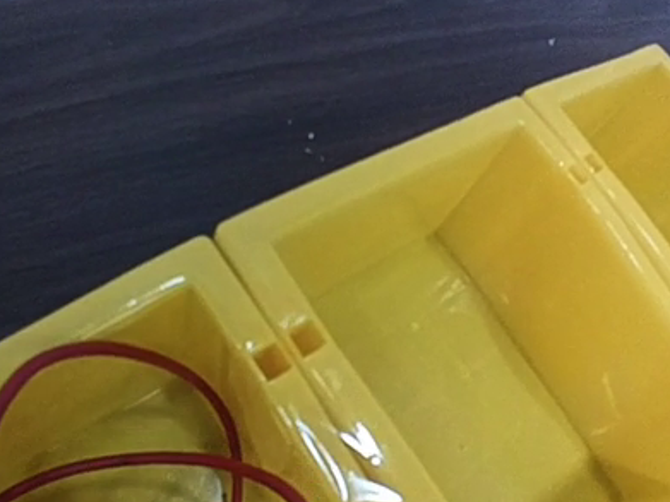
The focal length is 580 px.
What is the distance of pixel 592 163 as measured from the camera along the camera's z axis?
0.183 meters

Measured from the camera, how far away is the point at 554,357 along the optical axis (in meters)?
0.215

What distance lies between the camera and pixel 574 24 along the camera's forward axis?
374 millimetres

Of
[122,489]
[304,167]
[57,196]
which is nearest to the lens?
[122,489]

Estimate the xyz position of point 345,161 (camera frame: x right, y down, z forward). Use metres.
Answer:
(0.005, -0.040, 0.255)

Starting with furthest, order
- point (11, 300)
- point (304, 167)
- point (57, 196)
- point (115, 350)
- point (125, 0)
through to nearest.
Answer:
point (125, 0) → point (304, 167) → point (57, 196) → point (11, 300) → point (115, 350)

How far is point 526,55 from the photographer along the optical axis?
0.334m

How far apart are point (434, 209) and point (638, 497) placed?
14.6 cm

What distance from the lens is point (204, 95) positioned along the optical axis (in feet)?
0.832

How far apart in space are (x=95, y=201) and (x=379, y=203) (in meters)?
0.120

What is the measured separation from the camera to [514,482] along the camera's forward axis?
0.668 ft

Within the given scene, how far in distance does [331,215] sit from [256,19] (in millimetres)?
184

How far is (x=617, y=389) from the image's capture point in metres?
0.193

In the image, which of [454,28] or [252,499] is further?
[454,28]

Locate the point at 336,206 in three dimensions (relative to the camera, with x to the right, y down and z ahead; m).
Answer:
(0.000, -0.011, 0.146)

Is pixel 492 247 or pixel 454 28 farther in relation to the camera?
pixel 454 28

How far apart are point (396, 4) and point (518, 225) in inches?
7.23

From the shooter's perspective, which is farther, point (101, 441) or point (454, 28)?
point (454, 28)

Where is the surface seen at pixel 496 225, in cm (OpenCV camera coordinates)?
(6.1, -1.0, 21.4)

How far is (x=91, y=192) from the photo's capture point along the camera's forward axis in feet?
0.711

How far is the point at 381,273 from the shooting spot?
0.752ft

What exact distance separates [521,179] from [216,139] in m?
0.128

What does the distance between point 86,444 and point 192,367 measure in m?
0.057
